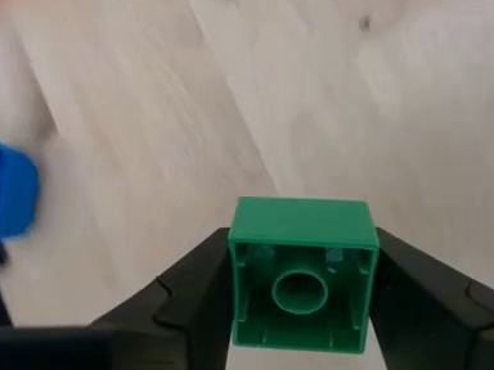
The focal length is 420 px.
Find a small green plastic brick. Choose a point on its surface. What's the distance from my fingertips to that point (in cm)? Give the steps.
Where the fingertips would meet: at (298, 244), depth: about 10.9 cm
Small green plastic brick: at (302, 242), depth: about 8.2 cm
Ahead = object depth - fingertip depth = 8.2 - 10.9 = -2.7 cm
Right of the fingertips: about -0.2 cm
Down from the fingertips: about -0.5 cm
Straight-line distance = sqrt(ahead^2 + right^2 + down^2) = sqrt((-2.7)^2 + (-0.2)^2 + (-0.5)^2) = 2.8 cm
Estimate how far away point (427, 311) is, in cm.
7.0
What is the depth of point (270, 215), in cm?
9.2
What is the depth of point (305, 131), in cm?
15.1
